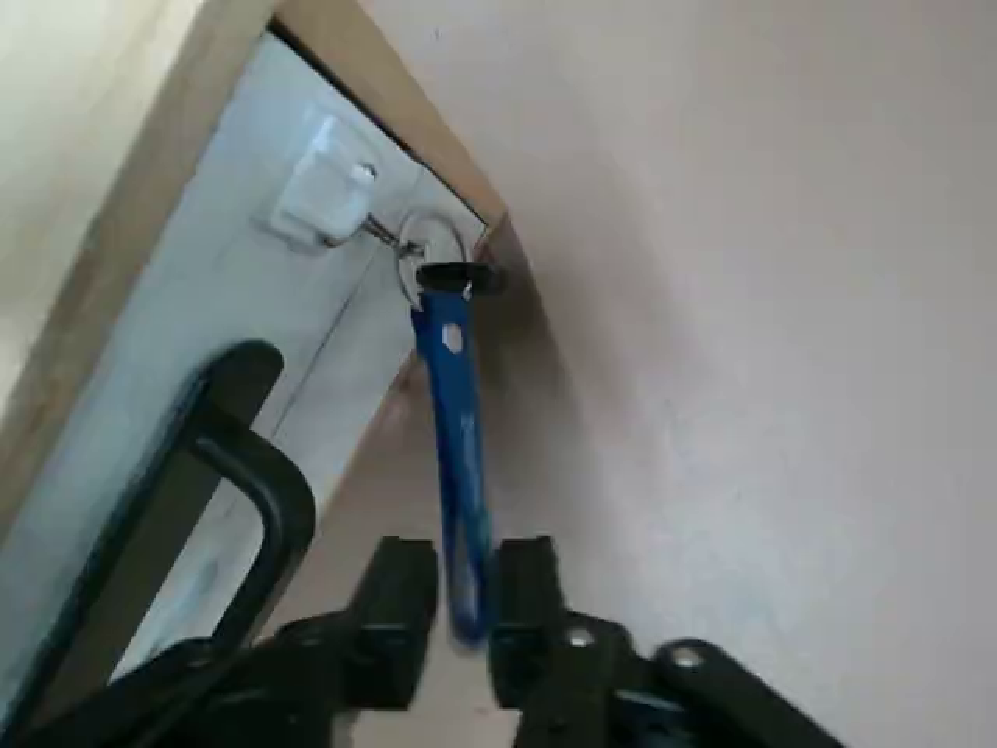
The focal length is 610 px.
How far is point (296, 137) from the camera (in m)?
0.106
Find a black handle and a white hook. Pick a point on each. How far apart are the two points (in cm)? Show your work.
Black handle: pixel (236, 469), depth ≈ 12.8 cm
White hook: pixel (329, 194), depth ≈ 11.9 cm
Offset in the image plane ≈ 6.0 cm
Depth offset = 12.8 - 11.9 = 0.9 cm
Straight-line distance = sqrt(offset in the image plane^2 + depth offset^2) = sqrt(6.0^2 + 0.9^2) = 6.1 cm
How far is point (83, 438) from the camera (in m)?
0.102
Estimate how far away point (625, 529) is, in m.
0.281
